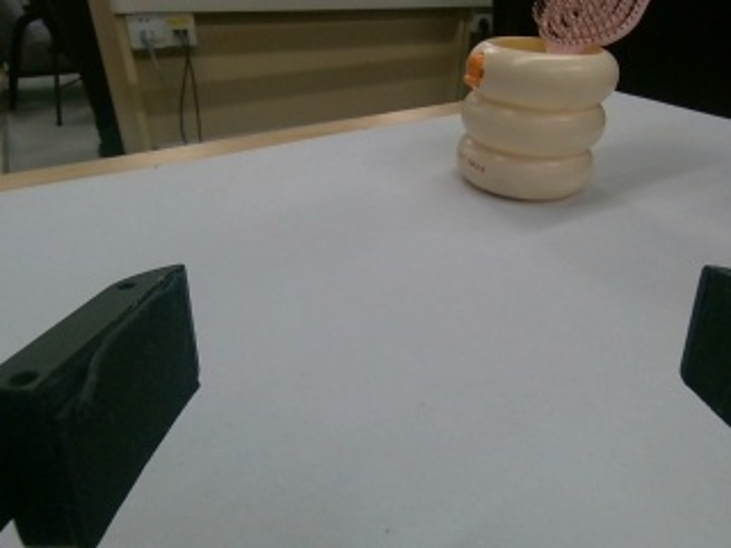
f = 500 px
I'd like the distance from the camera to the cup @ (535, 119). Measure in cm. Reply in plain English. The cup @ (535, 119) has a depth from the camera of 32.1 centimeters.
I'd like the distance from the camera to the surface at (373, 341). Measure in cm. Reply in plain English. The surface at (373, 341) has a depth from the camera of 22.4 centimeters.
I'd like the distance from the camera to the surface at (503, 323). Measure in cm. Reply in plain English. The surface at (503, 323) has a depth from the camera of 23.7 centimeters.
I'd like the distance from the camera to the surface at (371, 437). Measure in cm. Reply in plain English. The surface at (371, 437) has a depth from the camera of 18.0 centimeters.
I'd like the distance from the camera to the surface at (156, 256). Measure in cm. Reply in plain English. The surface at (156, 256) has a depth from the camera of 28.2 centimeters.
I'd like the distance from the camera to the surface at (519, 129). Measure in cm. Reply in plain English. The surface at (519, 129) has a depth from the camera of 32.6 centimeters.
